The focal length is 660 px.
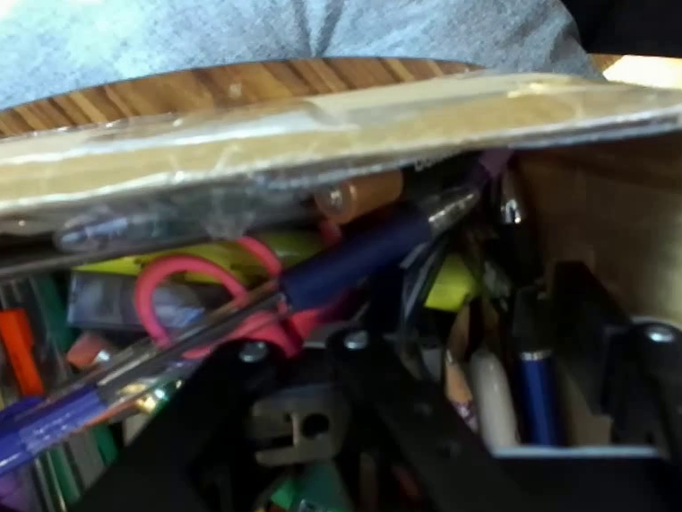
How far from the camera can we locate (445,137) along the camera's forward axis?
0.331ft

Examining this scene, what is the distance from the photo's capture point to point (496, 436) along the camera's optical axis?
0.18 m

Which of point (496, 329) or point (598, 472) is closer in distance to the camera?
point (598, 472)

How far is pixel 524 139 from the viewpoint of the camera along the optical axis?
103 millimetres

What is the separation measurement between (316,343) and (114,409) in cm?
4.9

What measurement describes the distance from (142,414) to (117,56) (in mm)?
540

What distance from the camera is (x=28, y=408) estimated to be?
15.7 cm

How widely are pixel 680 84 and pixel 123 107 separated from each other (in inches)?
54.33

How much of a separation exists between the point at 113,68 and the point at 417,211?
1.821 ft

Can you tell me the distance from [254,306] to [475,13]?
0.62 meters

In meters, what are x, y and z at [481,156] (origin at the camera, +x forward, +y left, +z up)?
(0.170, -0.037, 0.026)

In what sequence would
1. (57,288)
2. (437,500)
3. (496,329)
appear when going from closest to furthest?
1. (437,500)
2. (57,288)
3. (496,329)

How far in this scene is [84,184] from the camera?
9.2 cm

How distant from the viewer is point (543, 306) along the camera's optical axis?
17.8 cm

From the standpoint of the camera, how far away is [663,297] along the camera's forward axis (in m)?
0.14

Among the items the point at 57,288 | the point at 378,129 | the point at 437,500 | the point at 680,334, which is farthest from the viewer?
the point at 57,288

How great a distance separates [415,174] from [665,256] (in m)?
0.06

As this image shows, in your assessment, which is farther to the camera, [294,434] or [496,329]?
[496,329]

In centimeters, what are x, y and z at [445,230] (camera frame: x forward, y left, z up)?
(17.6, -2.8, 0.7)

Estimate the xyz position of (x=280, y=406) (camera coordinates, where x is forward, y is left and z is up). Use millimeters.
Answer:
(114, 10, -26)

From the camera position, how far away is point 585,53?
84.1cm

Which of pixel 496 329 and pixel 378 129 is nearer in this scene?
pixel 378 129

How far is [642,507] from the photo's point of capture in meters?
0.09
